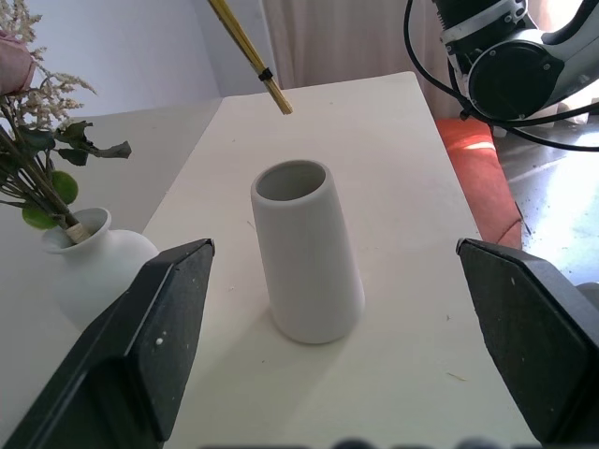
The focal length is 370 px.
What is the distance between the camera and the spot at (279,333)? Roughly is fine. It's 316 mm away.
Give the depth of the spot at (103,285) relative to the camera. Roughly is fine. Depth: 261 mm.
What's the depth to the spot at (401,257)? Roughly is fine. Maybe 358 mm.
